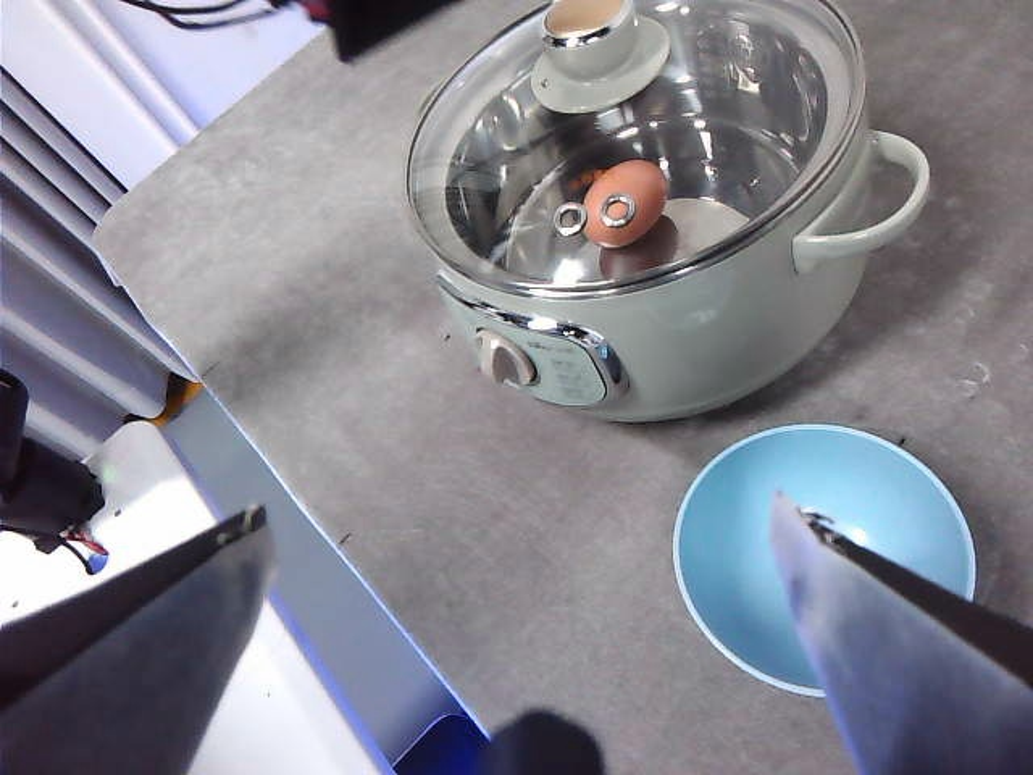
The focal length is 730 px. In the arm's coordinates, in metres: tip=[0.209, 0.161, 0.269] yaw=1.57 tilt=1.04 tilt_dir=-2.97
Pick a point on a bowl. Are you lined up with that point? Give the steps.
Bowl: pixel (883, 499)
Going straight down, the gripper lands at: (679, 771)
Gap right in the picture ≈ 0.110 m
Gap up in the picture ≈ 0.101 m
Picture right, in the arm's axes = (cos(yaw), sin(yaw)) = (cos(1.57), sin(1.57)) = (0.001, 1.000)
Picture up, in the arm's axes = (-sin(yaw), cos(yaw)) = (-1.000, 0.001)
Move = gap right · picture right + gap up · picture up = 0.110 · (0.001, 1.000) + 0.101 · (-1.000, 0.001) = (-0.101, 0.110) m
Target = tip + move = (0.209, 0.161) + (-0.101, 0.110) = (0.108, 0.271) m
Length of the move = √((-0.101)² + 0.110²) = 0.149 m
Lined up (within 0.02 m)? 0.149 ≥ 0.02, so no
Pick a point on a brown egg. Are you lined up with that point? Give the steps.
Brown egg: pixel (625, 201)
Going straight down, the gripper lands at: (679, 771)
Gap right in the picture ≈ 0.013 m (measured parallel to the ground, though from here the point appears left of the landing spot)
Gap up in the picture ≈ 0.272 m
Picture right, in the arm's axes = (cos(yaw), sin(yaw)) = (cos(1.57), sin(1.57)) = (0.001, 1.000)
Picture up, in the arm's axes = (-sin(yaw), cos(yaw)) = (-1.000, 0.001)
Move = gap right · picture right + gap up · picture up = 0.013 · (0.001, 1.000) + 0.272 · (-1.000, 0.001) = (-0.272, 0.013) m
Target = tip + move = (0.209, 0.161) + (-0.272, 0.013) = (-0.063, 0.174) m
Length of the move = √((-0.272)² + 0.013²) = 0.272 m
Lined up (within 0.02 m)? 0.272 ≥ 0.02, so no
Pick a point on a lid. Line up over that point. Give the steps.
Lid: pixel (744, 113)
Going straight down, the gripper lands at: (679, 771)
Gap right in the picture ≈ 0.087 m
Gap up in the picture ≈ 0.324 m
Picture right, in the arm's axes = (cos(yaw), sin(yaw)) = (cos(1.57), sin(1.57)) = (0.001, 1.000)
Picture up, in the arm's axes = (-sin(yaw), cos(yaw)) = (-1.000, 0.001)
Move = gap right · picture right + gap up · picture up = 0.087 · (0.001, 1.000) + 0.324 · (-1.000, 0.001) = (-0.324, 0.087) m
Target = tip + move = (0.209, 0.161) + (-0.324, 0.087) = (-0.115, 0.248) m
Length of the move = √((-0.324)² + 0.087²) = 0.335 m
Lined up before the move (within 0.02 m)? 0.335 ≥ 0.02, so no
